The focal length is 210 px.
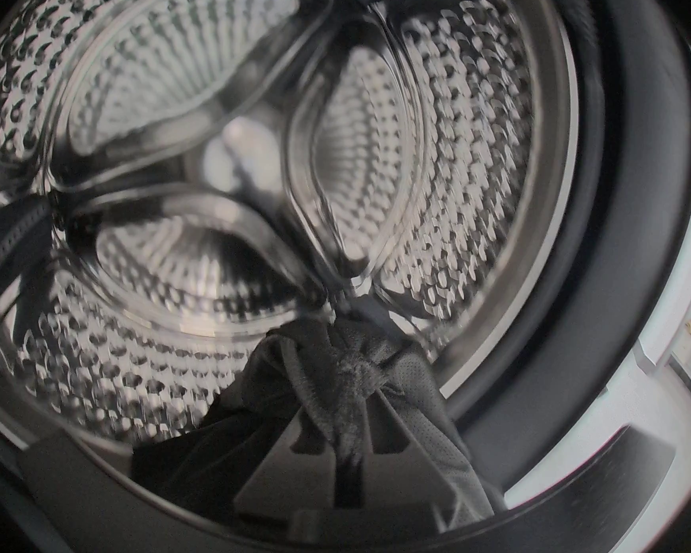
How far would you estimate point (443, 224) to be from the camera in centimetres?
26.0

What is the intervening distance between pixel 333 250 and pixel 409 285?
12.8cm

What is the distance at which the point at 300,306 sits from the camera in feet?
1.06

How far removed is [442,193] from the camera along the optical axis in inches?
9.96

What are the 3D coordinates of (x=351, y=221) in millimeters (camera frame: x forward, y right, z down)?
(305, 9, -82)

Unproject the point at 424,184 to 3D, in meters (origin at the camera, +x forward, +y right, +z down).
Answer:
(0.275, 0.117, -0.134)

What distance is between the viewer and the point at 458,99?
178 millimetres

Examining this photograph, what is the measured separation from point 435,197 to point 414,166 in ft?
0.20

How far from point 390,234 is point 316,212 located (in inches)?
5.54

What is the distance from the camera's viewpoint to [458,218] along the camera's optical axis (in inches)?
9.41

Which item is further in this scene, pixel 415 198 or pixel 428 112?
pixel 415 198

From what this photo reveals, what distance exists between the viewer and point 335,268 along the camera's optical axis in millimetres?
316

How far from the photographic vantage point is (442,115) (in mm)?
207

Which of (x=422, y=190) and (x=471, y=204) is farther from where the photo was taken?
(x=422, y=190)

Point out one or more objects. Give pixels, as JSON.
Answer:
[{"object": "drum", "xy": [200, 122]}, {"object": "cloth", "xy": [438, 439]}]

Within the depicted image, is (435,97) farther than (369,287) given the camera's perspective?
No

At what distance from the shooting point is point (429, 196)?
0.894 feet

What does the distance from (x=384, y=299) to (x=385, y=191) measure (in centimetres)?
17.6
